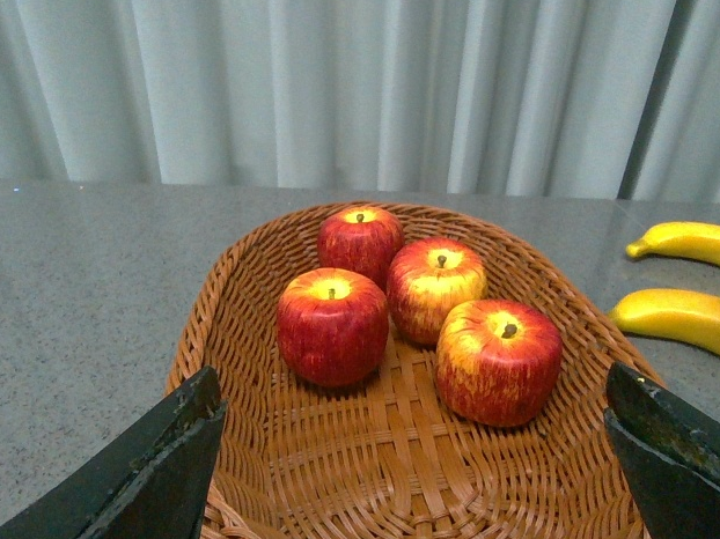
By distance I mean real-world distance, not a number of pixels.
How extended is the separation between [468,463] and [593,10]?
1.879ft

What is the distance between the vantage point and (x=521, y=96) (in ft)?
1.995

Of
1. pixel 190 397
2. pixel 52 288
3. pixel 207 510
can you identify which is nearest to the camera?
pixel 190 397

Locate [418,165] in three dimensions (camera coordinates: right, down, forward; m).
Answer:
(0.084, -0.149, 0.668)

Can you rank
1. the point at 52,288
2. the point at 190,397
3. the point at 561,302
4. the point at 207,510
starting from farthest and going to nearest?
1. the point at 52,288
2. the point at 561,302
3. the point at 207,510
4. the point at 190,397

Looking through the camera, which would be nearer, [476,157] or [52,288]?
[52,288]

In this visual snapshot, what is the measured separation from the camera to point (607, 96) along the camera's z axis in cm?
59.6

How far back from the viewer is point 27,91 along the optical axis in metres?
0.648

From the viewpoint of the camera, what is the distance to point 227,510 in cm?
16.2

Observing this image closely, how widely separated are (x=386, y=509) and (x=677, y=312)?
27.9 cm

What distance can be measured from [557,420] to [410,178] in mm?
467

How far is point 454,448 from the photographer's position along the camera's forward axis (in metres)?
0.255

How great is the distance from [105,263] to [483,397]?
388 mm

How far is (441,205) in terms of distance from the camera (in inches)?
24.44

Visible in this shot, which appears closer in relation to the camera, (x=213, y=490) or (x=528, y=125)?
(x=213, y=490)

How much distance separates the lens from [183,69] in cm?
59.1

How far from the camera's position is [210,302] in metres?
0.284

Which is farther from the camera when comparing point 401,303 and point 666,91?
point 666,91

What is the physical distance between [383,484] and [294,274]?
201 millimetres

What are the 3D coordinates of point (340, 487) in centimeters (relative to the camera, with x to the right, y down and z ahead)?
(-1.0, 11.1, 23.3)

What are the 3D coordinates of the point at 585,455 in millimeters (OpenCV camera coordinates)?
(114, 94, 231)

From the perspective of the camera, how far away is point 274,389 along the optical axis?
11.47 inches

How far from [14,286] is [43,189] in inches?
11.33
